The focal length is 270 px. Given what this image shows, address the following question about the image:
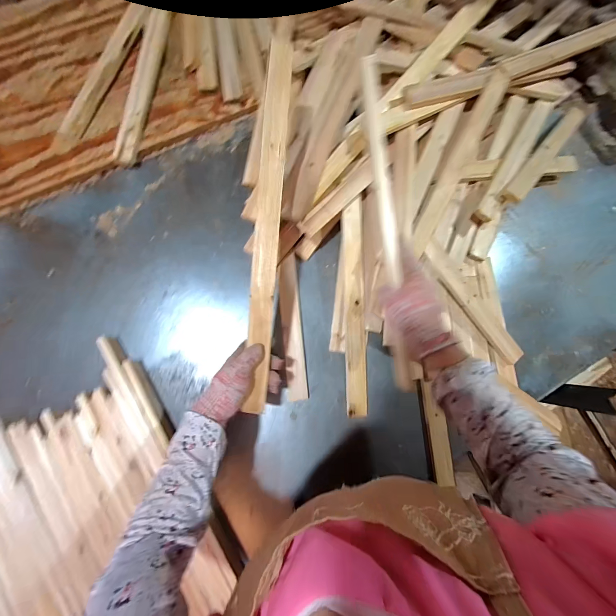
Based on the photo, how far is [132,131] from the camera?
0.590 meters

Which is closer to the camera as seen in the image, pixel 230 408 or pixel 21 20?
pixel 230 408

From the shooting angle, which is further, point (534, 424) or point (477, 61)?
point (477, 61)

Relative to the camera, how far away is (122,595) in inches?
9.83

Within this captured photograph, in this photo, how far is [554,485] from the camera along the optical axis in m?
0.241

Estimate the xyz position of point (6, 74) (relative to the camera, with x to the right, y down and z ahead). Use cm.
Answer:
(-65.3, -50.5, 57.8)

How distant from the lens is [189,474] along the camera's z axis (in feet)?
1.177

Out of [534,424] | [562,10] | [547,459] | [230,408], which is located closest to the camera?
[547,459]

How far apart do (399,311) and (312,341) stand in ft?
0.821

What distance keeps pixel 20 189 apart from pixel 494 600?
0.922 m

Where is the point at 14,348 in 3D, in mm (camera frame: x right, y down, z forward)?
(-562, 77, 511)

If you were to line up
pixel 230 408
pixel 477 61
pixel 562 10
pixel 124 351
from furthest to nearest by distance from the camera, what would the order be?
pixel 562 10, pixel 477 61, pixel 124 351, pixel 230 408

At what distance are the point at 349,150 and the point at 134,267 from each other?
1.687 feet

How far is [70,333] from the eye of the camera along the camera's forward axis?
1.785ft

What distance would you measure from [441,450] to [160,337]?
623mm

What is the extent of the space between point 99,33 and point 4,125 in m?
0.298

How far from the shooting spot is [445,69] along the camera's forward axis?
590 millimetres

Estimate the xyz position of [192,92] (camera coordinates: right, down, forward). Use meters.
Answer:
(-0.268, -0.501, 0.621)

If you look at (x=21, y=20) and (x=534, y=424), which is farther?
(x=21, y=20)

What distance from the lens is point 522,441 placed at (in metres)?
0.306

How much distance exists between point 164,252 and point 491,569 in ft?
2.161

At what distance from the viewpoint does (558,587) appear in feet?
0.493

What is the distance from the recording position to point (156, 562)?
28.3cm
